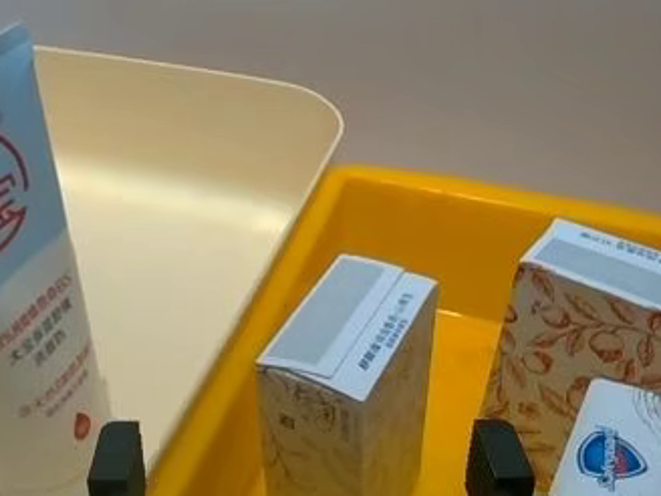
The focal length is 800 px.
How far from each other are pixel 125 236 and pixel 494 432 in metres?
0.318

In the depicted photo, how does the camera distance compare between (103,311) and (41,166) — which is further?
(103,311)

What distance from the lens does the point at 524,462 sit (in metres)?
0.162

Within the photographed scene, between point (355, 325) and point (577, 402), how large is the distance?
0.099 metres

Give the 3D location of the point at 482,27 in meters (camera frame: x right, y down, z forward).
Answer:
(0.079, -0.115, 0.429)

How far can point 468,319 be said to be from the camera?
0.399m

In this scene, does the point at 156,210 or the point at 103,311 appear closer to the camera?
the point at 103,311

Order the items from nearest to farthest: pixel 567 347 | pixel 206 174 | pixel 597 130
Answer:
1. pixel 567 347
2. pixel 597 130
3. pixel 206 174

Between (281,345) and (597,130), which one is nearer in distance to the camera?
(281,345)

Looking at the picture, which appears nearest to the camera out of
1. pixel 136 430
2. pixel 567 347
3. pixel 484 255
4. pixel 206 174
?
pixel 136 430

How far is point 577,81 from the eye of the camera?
431 millimetres

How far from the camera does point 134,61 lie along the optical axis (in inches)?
17.80

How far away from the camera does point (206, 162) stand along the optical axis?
0.467 m

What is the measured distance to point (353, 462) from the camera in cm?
23.1

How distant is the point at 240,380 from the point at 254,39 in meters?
0.265

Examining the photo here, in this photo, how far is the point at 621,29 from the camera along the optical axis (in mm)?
411

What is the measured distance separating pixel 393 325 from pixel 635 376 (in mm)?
89

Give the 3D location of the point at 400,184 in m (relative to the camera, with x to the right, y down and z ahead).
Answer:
(0.031, -0.029, 0.374)

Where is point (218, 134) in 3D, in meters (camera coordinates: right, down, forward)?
(-0.065, -0.065, 0.457)

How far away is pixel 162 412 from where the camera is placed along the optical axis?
0.344 meters

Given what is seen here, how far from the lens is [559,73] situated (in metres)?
0.431

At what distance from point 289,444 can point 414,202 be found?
6.52 inches

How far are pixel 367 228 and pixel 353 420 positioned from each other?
0.579 ft
